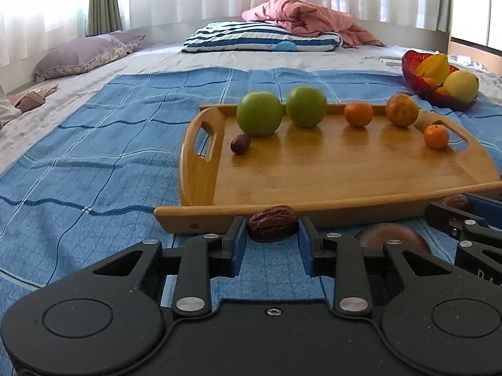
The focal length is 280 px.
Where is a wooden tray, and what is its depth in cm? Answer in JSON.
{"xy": [340, 174], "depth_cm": 28.5}
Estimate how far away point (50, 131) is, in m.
0.384
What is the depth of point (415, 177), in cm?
28.1
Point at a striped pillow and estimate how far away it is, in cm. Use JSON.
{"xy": [228, 35], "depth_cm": 112.4}
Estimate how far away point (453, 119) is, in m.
0.438
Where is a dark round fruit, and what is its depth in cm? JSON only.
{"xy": [240, 142], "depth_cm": 31.3}
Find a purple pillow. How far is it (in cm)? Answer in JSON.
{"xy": [79, 55], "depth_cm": 96.4}
